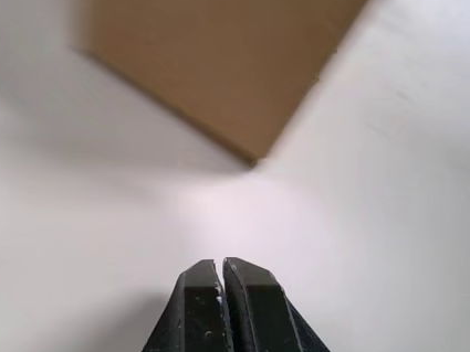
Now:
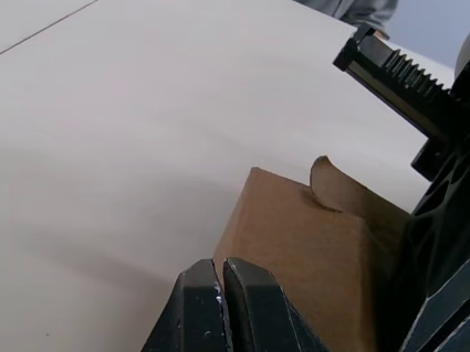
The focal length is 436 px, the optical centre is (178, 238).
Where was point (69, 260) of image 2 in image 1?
out of view
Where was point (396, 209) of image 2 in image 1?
out of view
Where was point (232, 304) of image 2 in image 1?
on the gripper
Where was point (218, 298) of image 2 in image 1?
on the gripper
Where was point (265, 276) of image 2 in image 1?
on the gripper
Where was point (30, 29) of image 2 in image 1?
out of view
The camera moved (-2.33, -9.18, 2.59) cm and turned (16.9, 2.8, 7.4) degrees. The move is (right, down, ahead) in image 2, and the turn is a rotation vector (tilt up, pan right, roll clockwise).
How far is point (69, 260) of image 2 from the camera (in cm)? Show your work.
Match in image 1: out of view, so can't triangulate
Depth: about 16.7 cm
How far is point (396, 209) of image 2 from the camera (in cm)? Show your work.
Match in image 1: out of view, so can't triangulate
Depth: about 13.6 cm
